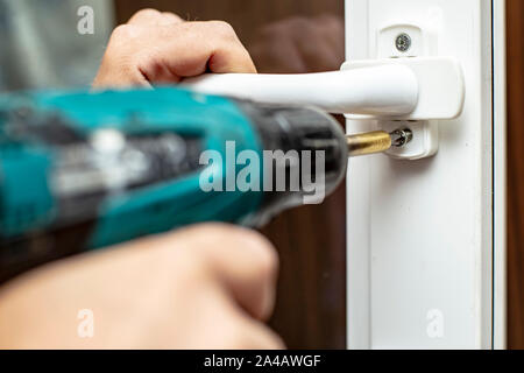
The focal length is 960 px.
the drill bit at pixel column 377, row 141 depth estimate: 402mm
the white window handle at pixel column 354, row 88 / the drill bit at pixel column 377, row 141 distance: 26mm
